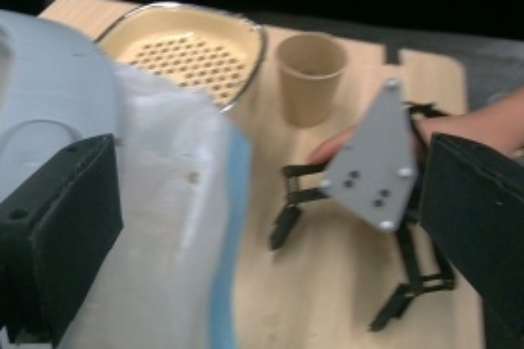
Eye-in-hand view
Width of the cup please. Round it.

6 centimeters

real length of the cup? Round it.

10 centimeters

